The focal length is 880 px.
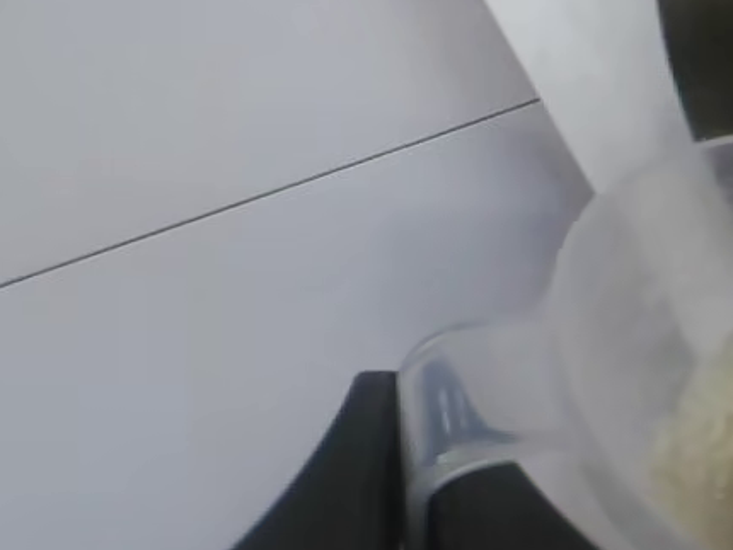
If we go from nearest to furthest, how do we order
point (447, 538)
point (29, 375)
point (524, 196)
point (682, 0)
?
point (447, 538) → point (682, 0) → point (29, 375) → point (524, 196)

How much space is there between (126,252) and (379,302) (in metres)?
0.135

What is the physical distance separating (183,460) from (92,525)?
1.87 inches

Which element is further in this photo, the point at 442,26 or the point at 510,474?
the point at 442,26

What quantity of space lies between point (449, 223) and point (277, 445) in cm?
15.9

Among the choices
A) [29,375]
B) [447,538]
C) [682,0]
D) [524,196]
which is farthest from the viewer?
[524,196]

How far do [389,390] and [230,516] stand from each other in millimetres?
339

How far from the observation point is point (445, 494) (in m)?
0.087

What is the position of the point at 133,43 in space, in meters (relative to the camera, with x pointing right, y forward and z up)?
(-0.134, 0.508, 0.134)

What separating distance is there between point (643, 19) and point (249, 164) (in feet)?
0.751

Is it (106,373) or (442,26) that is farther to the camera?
(442,26)

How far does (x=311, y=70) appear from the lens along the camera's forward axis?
0.521 metres

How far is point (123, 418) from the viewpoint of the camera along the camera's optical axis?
17.10 inches

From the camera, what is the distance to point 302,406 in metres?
0.453

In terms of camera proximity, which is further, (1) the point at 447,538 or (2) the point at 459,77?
(2) the point at 459,77

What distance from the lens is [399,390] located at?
0.363ft

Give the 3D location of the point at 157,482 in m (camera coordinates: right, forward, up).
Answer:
(-0.098, 0.427, -0.097)

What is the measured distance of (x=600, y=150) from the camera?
0.453 metres

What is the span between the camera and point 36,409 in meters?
0.429

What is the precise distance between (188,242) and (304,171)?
0.255 feet

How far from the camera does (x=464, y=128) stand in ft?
1.735

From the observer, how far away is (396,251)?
493 mm

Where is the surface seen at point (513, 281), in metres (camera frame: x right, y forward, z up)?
(0.085, 0.501, -0.004)
